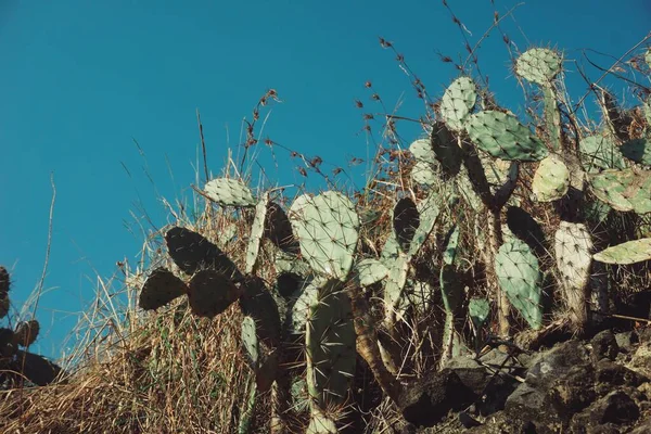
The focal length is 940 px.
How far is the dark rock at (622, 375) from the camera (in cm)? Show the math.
Endpoints: (595, 379), (650, 379)
Real size ≈ 16.3 cm
Size in the image = 650 − 595 = 55 px
Depth = focal length × real size ÷ size in the image = 940 × 16.3 ÷ 55 = 278.6 cm
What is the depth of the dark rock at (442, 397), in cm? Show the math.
Endpoints: (402, 414), (462, 381)
Real size ≈ 22.6 cm
Size in the image = √((462 − 402)² + (414 − 381)²) = 68 px
Depth = focal length × real size ÷ size in the image = 940 × 22.6 ÷ 68 = 312.4 cm
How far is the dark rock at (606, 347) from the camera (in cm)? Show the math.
Endpoints: (607, 329), (607, 359)
Real size ≈ 9.5 cm
Size in the image = 359 − 329 = 30 px
Depth = focal length × real size ÷ size in the image = 940 × 9.5 ÷ 30 = 297.7 cm
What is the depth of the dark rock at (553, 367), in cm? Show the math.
Endpoints: (525, 381), (585, 346)
Real size ≈ 21.5 cm
Size in the image = √((585 − 525)² + (381 − 346)²) = 69 px
Depth = focal length × real size ÷ size in the image = 940 × 21.5 ÷ 69 = 292.9 cm
